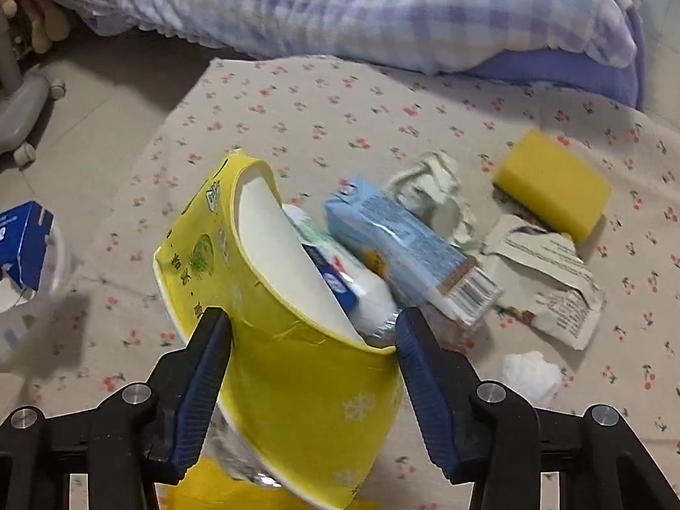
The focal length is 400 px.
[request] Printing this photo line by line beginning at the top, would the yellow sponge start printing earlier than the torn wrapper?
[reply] yes
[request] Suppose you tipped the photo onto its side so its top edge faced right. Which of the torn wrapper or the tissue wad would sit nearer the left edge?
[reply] the tissue wad
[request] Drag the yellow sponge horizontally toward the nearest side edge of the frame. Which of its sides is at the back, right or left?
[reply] left
